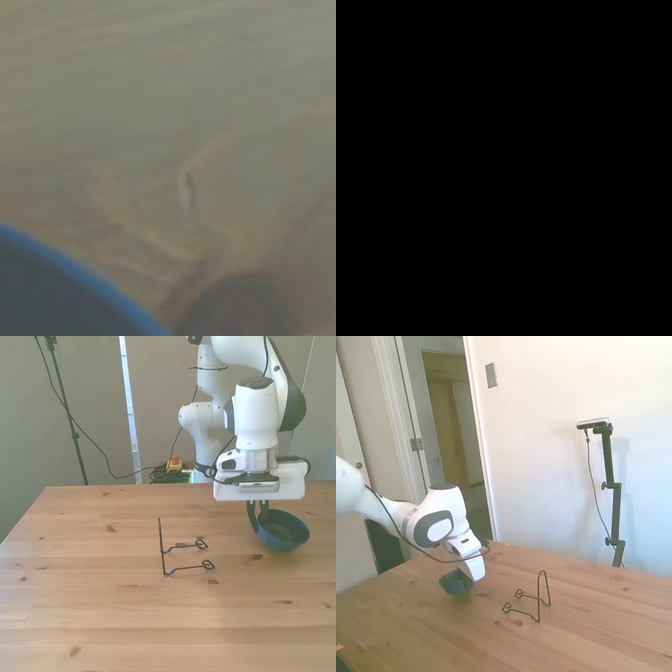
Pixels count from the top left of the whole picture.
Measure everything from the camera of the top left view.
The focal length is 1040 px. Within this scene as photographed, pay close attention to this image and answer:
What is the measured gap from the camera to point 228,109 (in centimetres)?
19.7

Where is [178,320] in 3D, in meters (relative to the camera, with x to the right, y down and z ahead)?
(0.002, 0.028, 0.191)

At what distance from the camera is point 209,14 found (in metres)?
0.200

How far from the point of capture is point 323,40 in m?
0.198

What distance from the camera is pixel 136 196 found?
195 mm

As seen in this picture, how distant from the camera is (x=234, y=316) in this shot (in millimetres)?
191

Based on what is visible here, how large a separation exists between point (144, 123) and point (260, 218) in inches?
1.09

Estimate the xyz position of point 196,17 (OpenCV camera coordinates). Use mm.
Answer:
(5, -29, 200)

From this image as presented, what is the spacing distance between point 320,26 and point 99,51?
4.1 centimetres

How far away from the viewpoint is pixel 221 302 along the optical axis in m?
0.191

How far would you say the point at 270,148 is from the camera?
19.5 cm

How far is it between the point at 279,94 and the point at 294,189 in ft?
0.059

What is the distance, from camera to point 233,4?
7.87 inches

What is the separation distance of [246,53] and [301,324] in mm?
51

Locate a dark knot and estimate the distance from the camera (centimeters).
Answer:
[238, 331], 19.1 centimeters
